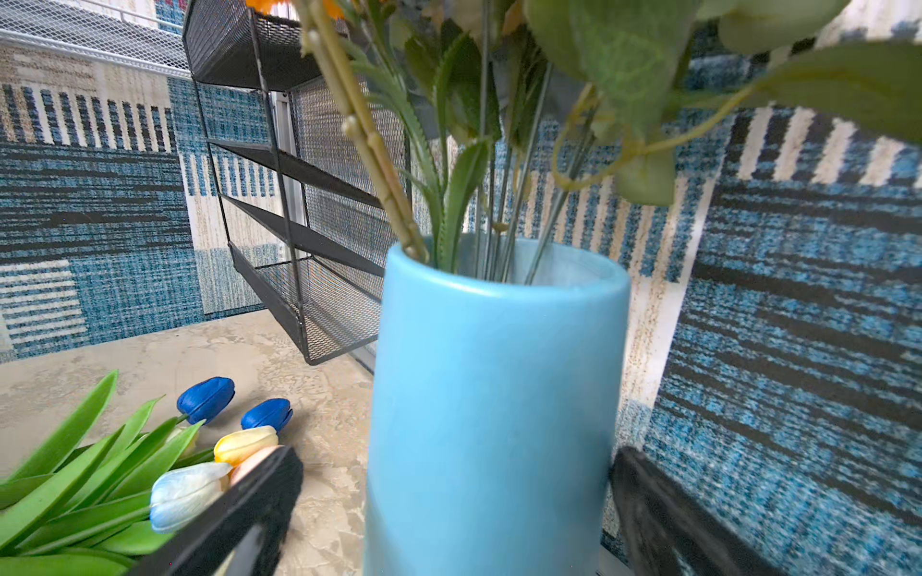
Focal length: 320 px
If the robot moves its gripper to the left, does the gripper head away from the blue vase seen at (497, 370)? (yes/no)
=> Yes
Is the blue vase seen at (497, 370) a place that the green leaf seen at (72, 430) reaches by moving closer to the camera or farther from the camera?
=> closer
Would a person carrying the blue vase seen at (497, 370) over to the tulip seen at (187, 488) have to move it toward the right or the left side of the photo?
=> left
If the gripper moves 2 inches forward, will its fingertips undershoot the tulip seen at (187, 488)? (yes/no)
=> Yes
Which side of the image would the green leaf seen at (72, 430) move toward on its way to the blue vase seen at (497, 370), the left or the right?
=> right
